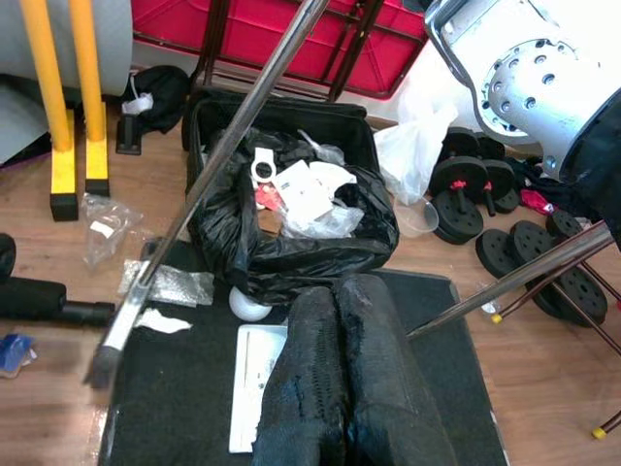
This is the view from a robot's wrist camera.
Prompt: Guess how far point (416, 432) is from the lens.
Options: 40 millimeters | 64 millimeters
Response: 64 millimeters

Prompt: Guess how far point (539, 416) is from the lens.
Options: 3440 millimeters | 1084 millimeters | 1931 millimeters
Response: 1084 millimeters

Prompt: Guess how far point (593, 313) is from the lens.
Options: 1946 millimeters | 801 millimeters | 1248 millimeters
Response: 1248 millimeters

Prompt: Guess how far point (505, 255) is from the lens.
Options: 2215 millimeters | 1315 millimeters | 6291 millimeters | 3733 millimeters
Response: 1315 millimeters

Prompt: Guess how far point (312, 317) is from the lens.
Options: 32 millimeters | 52 millimeters | 84 millimeters
Response: 84 millimeters

Prompt: Guess how far point (331, 133) is from the lens.
Options: 1008 millimeters | 6856 millimeters | 3619 millimeters | 1910 millimeters
Response: 1008 millimeters

Prompt: Could you estimate how far point (99, 299) is from the camera?
Options: 1411 millimeters | 774 millimeters | 424 millimeters | 2575 millimeters
Response: 774 millimeters

Prompt: Find the real distance, not the image one, between point (593, 313) and point (312, 317).
Options: 2838 millimeters | 1476 millimeters | 767 millimeters
Response: 1476 millimeters

